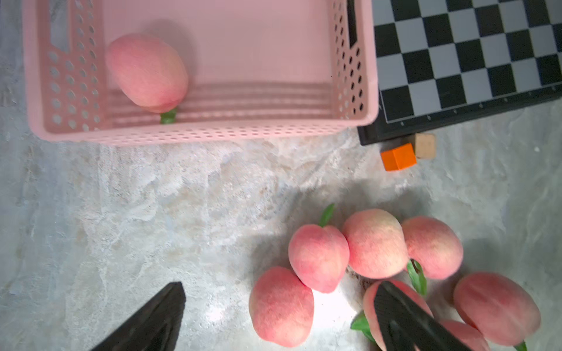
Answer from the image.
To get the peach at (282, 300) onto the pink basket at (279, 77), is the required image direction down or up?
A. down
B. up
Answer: B
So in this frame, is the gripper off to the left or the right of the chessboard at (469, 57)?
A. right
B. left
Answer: B
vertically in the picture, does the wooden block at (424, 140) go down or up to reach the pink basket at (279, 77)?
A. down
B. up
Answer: B
